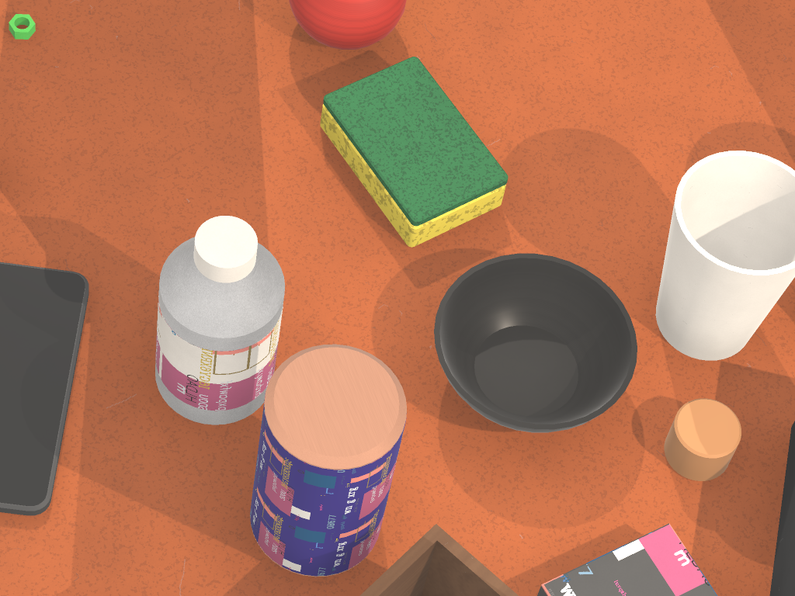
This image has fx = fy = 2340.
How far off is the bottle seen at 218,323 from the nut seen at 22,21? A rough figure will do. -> 0.3m
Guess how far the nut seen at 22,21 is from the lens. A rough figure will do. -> 1.3m
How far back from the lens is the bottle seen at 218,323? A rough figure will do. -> 1.1m
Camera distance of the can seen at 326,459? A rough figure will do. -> 1.1m
